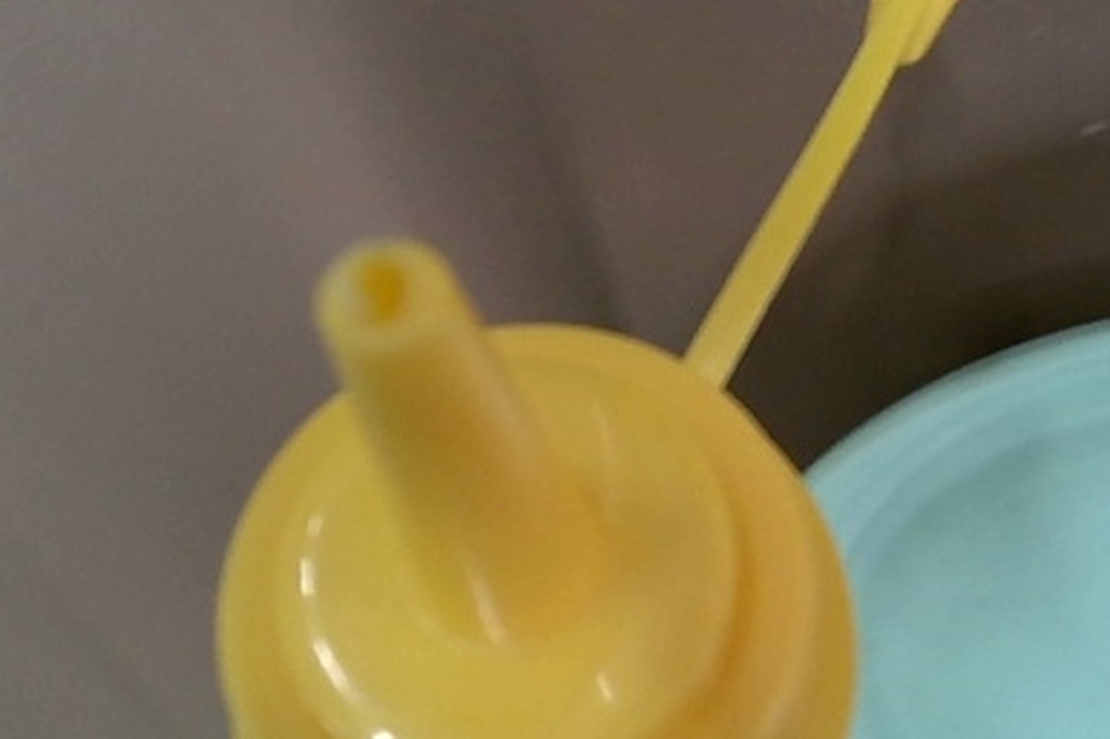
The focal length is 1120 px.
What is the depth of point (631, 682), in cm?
7.8
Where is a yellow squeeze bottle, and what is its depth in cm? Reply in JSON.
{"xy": [536, 619], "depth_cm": 7.8}
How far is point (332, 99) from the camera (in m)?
0.202
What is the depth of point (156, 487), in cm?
26.9
